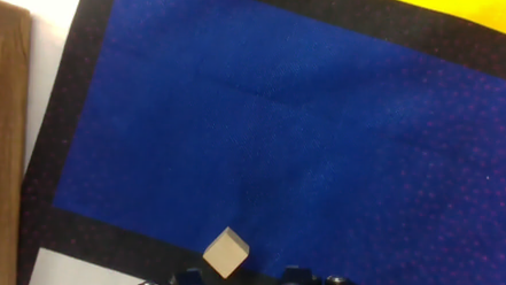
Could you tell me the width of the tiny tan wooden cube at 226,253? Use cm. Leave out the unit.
2.2
